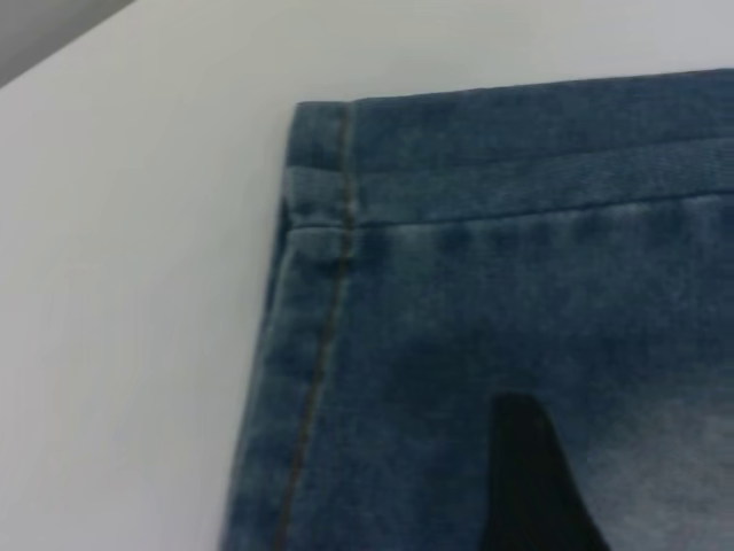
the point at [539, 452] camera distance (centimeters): 10.4
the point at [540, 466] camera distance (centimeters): 10.0
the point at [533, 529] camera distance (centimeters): 8.5
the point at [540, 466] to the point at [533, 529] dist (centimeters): 1.6
